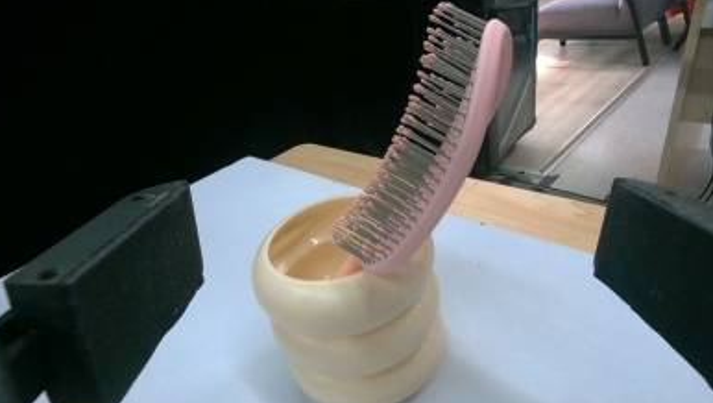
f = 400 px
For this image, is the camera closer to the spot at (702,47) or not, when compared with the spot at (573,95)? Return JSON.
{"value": true}
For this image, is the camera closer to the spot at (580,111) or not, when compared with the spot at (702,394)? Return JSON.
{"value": false}
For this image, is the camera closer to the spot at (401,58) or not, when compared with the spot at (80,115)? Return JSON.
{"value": false}
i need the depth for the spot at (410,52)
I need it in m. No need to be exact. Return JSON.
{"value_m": 1.3}
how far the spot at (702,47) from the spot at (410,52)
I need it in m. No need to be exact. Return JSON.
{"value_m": 0.8}
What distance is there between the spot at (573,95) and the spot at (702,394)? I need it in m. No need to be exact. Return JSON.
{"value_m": 2.7}
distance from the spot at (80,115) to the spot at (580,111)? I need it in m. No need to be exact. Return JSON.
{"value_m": 2.4}
